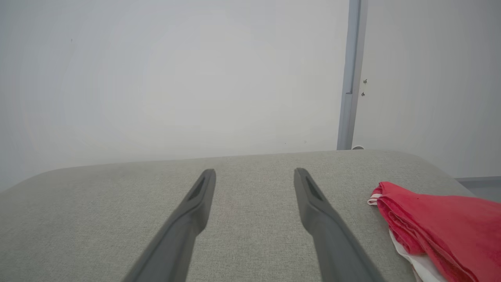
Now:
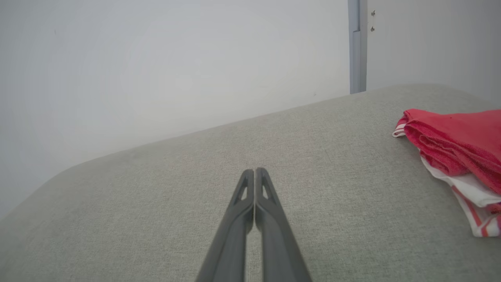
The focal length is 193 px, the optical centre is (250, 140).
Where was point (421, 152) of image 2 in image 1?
[389, 226]
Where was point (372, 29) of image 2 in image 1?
[363, 94]
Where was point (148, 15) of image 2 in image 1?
[164, 45]
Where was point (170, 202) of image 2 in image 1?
[150, 234]
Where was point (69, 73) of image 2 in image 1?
[75, 80]
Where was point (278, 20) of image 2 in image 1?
[281, 73]
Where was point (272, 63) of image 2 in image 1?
[270, 107]
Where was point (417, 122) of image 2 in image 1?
[387, 198]
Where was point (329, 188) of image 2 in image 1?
[305, 247]
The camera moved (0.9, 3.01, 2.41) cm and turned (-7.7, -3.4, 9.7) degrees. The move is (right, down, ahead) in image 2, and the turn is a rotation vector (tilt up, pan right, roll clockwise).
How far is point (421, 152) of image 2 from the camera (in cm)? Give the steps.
Same point in image 1: (389, 226)
Lens distortion: small
Corrected for the turn = (389, 226) rotated by (7.7, 3.4, -9.7) degrees = (411, 175)
Parallax in y = 175 - 152 = 23 px
Pixels from centre = 175 - 140 = 35 px
Depth = (focal length * move down - pixels from centre * move ahead) / parallax = (193 * 3.01 - 35 * 2.41) / 23 = (580.93 - 84.35) / 23 = 496.58 / 23 = 21.6 cm
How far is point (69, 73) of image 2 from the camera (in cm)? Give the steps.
Same point in image 1: (75, 80)
Lens distortion: too large to triangulate
Depth by eye ~ 59.1 cm
